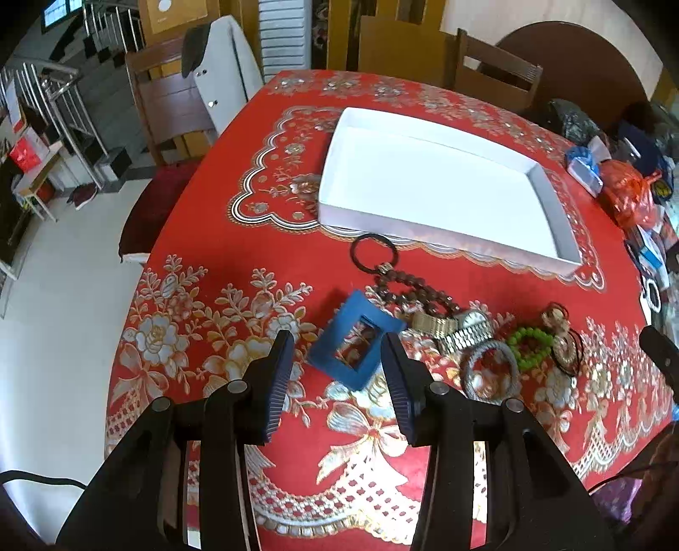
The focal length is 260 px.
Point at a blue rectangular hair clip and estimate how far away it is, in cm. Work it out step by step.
Position in the image: (357, 308)
Edge pixels: (331, 377), (378, 308)
Apparent span = √((378 - 331)² + (377 - 308)²) = 83 px
Actual span ≈ 6.3 cm
Depth = focal length · actual span / apparent span = 260 · 6.3 / 83 = 19.7 cm
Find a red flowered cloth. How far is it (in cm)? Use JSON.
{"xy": [244, 262], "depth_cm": 23.7}
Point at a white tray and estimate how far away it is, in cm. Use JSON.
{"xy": [397, 175], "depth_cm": 29.9}
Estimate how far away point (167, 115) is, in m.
0.639
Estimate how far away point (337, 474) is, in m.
0.158
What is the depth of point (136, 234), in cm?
63.2
